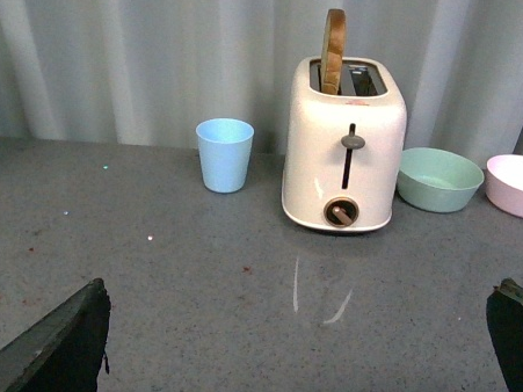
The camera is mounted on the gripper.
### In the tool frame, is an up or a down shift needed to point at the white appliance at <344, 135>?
Move the gripper down.

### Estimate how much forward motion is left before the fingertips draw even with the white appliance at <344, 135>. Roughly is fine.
375 mm.

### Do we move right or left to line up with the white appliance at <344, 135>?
It's right for the white appliance at <344, 135>.

